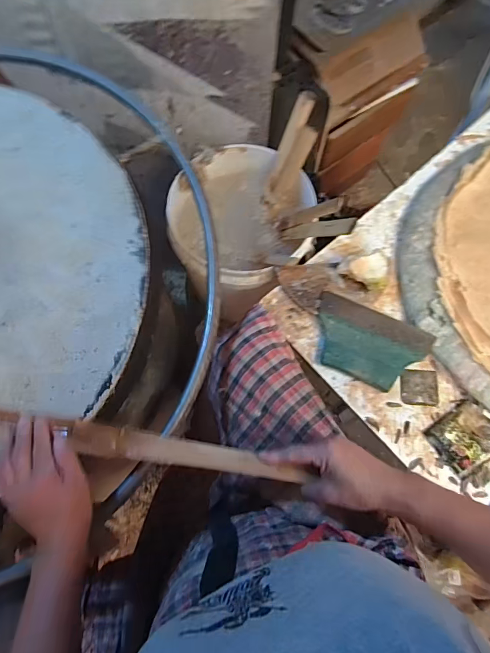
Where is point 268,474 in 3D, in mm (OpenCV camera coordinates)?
(28, 178, 471)

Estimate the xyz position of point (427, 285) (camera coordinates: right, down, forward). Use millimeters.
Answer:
(317, -70, 714)

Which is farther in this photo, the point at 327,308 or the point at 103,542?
the point at 103,542

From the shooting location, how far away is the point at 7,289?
53.0 centimetres

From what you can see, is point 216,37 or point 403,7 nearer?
point 216,37

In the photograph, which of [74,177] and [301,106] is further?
[301,106]

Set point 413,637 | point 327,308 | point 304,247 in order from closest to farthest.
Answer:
1. point 413,637
2. point 327,308
3. point 304,247

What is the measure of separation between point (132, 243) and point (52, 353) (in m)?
0.181

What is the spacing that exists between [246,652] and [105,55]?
98.9 cm

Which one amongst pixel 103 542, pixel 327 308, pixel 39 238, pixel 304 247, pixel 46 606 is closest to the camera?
pixel 46 606

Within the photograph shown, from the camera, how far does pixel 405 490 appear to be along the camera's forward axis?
0.412 metres

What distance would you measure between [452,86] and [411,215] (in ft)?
4.837

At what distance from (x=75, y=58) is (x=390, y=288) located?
0.778m

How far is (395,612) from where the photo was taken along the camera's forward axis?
0.236m

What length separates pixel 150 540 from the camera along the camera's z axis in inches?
26.30

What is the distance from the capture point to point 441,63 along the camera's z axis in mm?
1810

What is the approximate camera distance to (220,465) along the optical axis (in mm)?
472

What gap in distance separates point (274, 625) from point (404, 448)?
1.504 ft

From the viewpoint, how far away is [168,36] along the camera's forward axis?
775 mm

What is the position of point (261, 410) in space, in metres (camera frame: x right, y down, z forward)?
(0.023, 0.116, 0.542)

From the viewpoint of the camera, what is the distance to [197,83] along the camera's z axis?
85.3cm

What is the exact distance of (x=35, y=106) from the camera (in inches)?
24.32

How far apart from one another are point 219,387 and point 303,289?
0.243 metres
